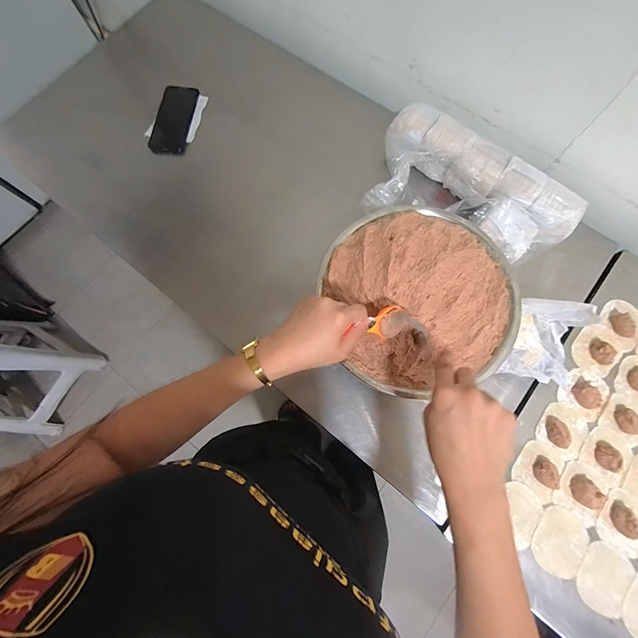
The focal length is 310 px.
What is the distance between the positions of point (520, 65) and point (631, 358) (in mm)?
532

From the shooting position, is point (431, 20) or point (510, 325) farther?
point (431, 20)

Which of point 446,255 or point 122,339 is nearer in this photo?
point 446,255

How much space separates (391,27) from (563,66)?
0.309 meters

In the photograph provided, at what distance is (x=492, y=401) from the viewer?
0.273m

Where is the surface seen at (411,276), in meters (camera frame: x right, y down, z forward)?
(0.129, -0.058, 0.431)

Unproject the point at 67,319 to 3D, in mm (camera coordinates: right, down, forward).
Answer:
(-1192, 3, 1470)

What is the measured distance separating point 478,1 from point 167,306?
140.4 cm

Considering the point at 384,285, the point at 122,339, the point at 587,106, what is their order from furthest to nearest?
the point at 122,339 → the point at 587,106 → the point at 384,285

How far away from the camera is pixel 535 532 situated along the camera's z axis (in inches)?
18.56

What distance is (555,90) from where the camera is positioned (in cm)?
50.5

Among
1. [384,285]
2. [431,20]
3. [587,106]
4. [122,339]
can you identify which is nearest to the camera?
[384,285]

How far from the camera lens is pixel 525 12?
48.4 cm

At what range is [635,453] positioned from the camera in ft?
1.635

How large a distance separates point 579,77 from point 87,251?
68.12 inches

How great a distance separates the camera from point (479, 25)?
20.81 inches

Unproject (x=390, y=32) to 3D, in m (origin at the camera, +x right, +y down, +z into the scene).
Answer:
(0.136, -0.549, 0.596)

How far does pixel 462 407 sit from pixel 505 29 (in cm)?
62.9

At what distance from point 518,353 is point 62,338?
190.1 cm

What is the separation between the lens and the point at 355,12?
0.598 m

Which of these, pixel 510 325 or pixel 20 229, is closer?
pixel 510 325

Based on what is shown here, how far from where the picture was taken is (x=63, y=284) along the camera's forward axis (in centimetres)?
146.2

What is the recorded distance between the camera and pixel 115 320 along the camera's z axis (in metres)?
1.445
